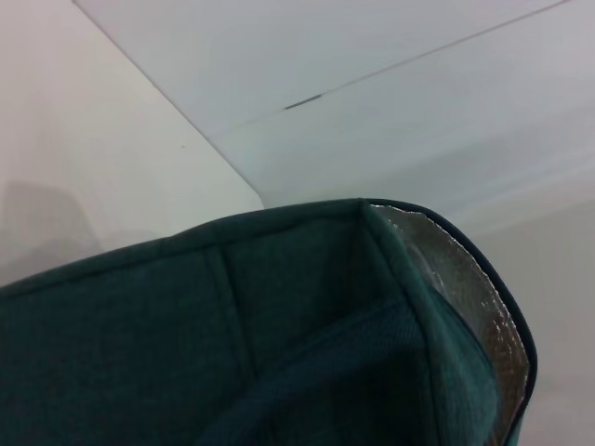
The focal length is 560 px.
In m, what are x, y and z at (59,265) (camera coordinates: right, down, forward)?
(-0.124, 0.021, 0.306)

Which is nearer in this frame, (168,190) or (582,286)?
(168,190)

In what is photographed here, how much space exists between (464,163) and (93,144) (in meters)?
0.727

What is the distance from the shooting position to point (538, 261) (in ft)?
4.867

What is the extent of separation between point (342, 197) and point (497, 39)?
415mm

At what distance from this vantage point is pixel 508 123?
2.811 feet

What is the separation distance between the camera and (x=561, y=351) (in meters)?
1.435

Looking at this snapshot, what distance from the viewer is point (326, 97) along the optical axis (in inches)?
25.78

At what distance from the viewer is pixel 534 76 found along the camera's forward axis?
73.5 cm

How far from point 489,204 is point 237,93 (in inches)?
33.01

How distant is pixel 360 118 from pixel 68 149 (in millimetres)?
443

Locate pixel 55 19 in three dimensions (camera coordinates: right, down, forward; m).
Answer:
(-0.162, -0.142, 0.393)

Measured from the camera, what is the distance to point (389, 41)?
22.88 inches

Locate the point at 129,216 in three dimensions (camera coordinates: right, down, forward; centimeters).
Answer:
(-11.7, -0.6, 41.2)

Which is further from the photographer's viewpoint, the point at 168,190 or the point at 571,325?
the point at 571,325

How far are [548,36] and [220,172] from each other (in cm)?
41.1

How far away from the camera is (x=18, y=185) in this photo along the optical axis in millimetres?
292

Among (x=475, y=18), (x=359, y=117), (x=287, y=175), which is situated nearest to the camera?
(x=475, y=18)

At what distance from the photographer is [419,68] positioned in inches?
25.41

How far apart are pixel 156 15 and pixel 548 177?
0.957 m

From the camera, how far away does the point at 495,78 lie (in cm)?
71.5

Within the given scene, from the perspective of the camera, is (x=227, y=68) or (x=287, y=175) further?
(x=287, y=175)

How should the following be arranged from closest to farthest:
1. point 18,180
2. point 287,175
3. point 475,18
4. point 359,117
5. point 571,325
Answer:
1. point 18,180
2. point 475,18
3. point 359,117
4. point 287,175
5. point 571,325
